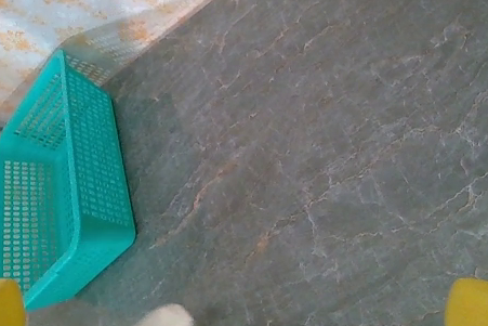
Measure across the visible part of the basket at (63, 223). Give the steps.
Real span ≈ 36.3 cm
Edges: (63, 52), (63, 300)
Span in pixels = 300 - 52 = 248 px
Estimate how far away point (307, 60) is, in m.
0.437
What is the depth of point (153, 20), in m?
0.631
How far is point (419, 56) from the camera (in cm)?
35.3
